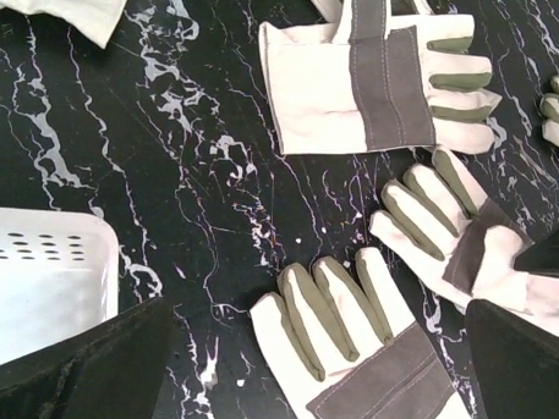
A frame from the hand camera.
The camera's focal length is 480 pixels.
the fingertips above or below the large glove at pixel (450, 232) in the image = Below
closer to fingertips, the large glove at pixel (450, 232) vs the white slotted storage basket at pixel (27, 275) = The white slotted storage basket
